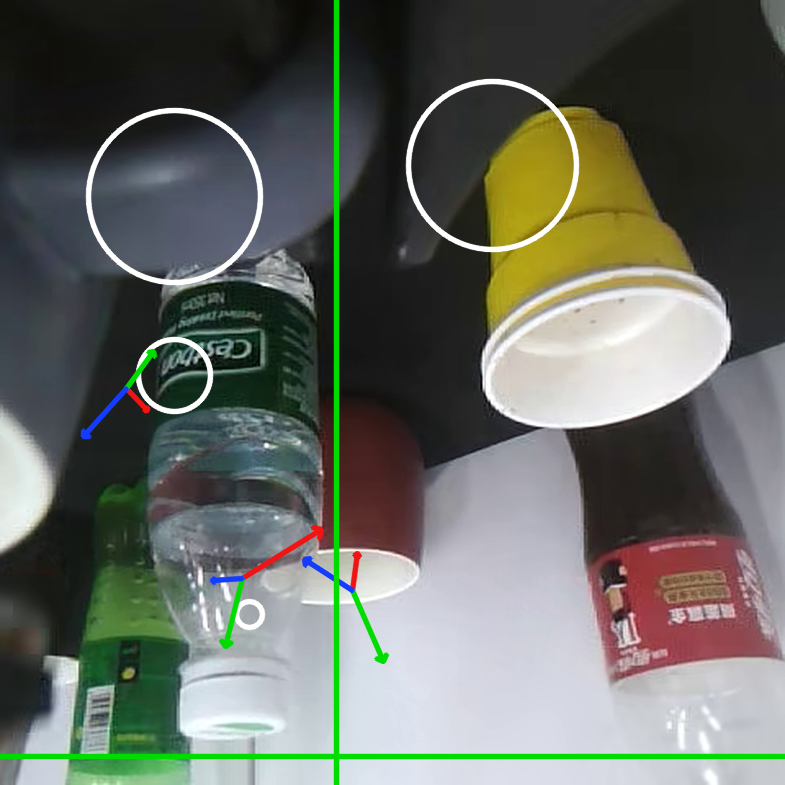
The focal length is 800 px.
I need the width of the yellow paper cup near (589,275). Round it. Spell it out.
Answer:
Six centimetres.
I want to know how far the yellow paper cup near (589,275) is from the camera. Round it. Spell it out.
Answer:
Twenty-one centimetres.
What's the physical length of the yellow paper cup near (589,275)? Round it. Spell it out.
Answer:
Ten centimetres.
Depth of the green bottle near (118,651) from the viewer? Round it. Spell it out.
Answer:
Forty-one centimetres.
